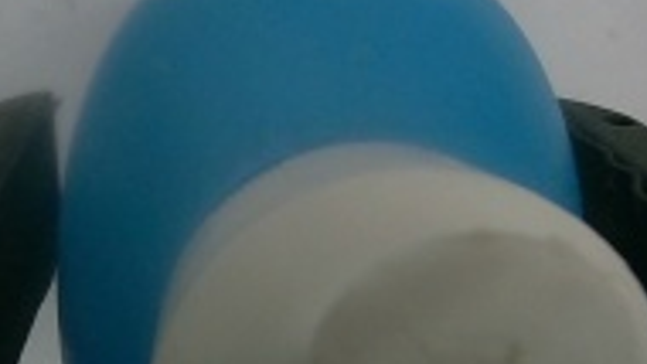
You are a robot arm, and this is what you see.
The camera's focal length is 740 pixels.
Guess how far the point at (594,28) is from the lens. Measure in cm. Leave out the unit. 24.5
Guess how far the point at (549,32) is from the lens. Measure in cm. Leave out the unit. 24.2
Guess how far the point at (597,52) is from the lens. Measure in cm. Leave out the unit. 24.7
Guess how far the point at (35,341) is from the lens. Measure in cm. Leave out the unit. 23.0
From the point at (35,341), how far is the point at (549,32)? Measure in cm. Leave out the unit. 19.0
